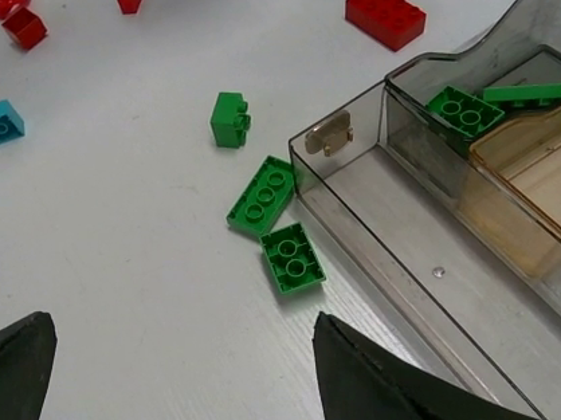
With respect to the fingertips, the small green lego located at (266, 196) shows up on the right side of the frame.
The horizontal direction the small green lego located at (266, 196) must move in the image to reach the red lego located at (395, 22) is right.
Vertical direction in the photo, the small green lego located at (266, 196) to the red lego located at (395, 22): up.
